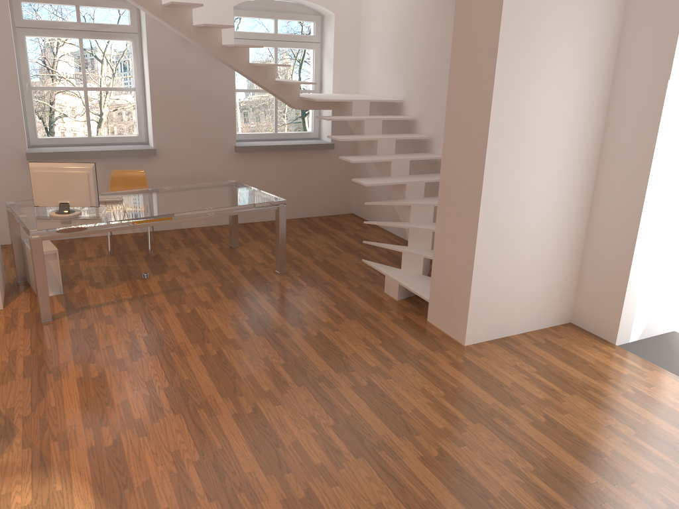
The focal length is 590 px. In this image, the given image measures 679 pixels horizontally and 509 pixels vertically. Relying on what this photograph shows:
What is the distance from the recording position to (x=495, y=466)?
3.15 m

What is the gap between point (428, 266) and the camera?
5583 mm

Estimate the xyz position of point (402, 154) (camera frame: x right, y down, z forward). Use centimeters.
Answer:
(68, -108, 634)

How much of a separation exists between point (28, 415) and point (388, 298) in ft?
9.87

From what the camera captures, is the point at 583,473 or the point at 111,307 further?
the point at 111,307

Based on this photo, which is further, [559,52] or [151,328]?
[151,328]

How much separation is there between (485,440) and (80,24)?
597 cm

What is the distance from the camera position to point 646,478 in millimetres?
3099

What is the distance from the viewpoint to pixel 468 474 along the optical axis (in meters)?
3.08

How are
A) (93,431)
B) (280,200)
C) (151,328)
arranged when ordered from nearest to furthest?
(93,431)
(151,328)
(280,200)

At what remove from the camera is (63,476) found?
2.95 meters

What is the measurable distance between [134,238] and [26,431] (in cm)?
378

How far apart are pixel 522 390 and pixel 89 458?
2.66m

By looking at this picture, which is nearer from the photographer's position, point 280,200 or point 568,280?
point 568,280

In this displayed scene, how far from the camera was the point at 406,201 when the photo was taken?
18.9 feet

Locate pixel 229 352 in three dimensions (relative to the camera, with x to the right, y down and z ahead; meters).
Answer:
(-0.80, 0.71, 4.25)

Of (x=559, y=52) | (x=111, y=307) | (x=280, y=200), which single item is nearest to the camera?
(x=559, y=52)

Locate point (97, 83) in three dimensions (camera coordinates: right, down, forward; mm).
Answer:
(-3398, -2410, 8268)

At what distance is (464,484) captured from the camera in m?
3.00

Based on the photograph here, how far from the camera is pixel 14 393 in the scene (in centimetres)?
366

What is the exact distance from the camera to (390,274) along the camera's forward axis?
5.41m

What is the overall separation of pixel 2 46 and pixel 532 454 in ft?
20.0

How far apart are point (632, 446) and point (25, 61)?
6.64m
